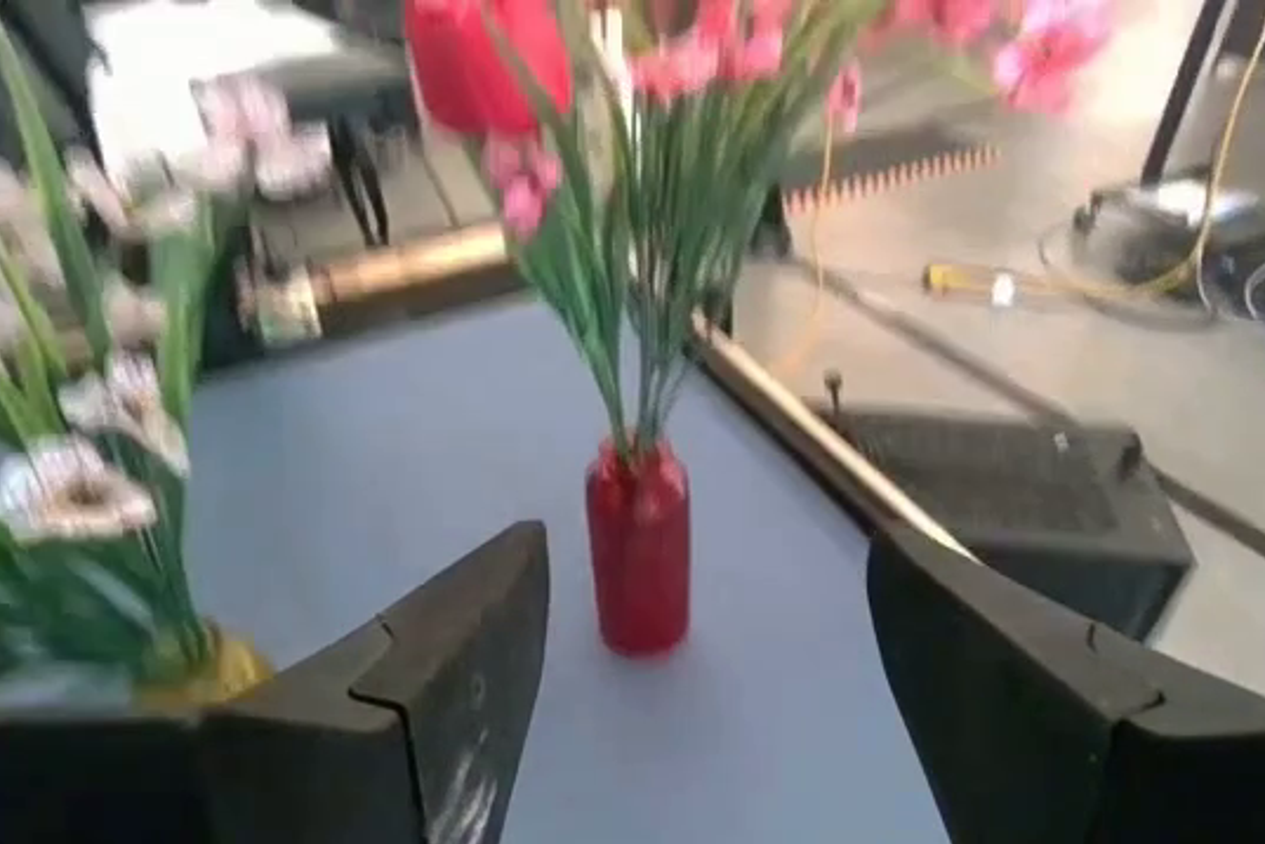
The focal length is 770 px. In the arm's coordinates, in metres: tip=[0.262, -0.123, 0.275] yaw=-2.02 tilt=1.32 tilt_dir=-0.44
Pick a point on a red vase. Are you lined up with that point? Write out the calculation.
Red vase: at (634, 496)
Spot straight below the gripper: below the picture
Offset right in the picture ≈ -0.017 m
Offset up in the picture ≈ 0.199 m
Picture right, in the arm's axes = (cos(yaw), sin(yaw)) = (cos(-2.02), sin(-2.02)) = (-0.434, -0.901)
Picture up, in the arm's axes = (-sin(yaw), cos(yaw)) = (0.901, -0.434)
Move = offset right × picture right + offset up × picture up = -0.017 × (-0.434, -0.901) + 0.199 × (0.901, -0.434) = (0.187, -0.071) m
Goal = tip + move = (0.262, -0.123) + (0.187, -0.071) = (0.449, -0.194) m
Distance to move = √(0.187² + (-0.071)²) = 0.200 m
Lined up (within 0.02 m)? 0.200 ≥ 0.02, so no
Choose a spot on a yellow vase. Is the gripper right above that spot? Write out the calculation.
Yellow vase: at (236, 670)
Spot straight below the gripper: below the picture
Offset right in the picture ≈ -0.189 m
Offset up in the picture ≈ 0.130 m
Picture right, in the arm's axes = (cos(yaw), sin(yaw)) = (cos(-2.02), sin(-2.02)) = (-0.434, -0.901)
Picture up, in the arm's axes = (-sin(yaw), cos(yaw)) = (0.901, -0.434)
Move = offset right × picture right + offset up × picture up = -0.189 × (-0.434, -0.901) + 0.130 × (0.901, -0.434) = (0.199, 0.114) m
Goal = tip + move = (0.262, -0.123) + (0.199, 0.114) = (0.461, -0.009) m
Distance to move = √(0.199² + 0.114²) = 0.229 m
Lined up (within 0.02 m)? 0.229 ≥ 0.02, so no
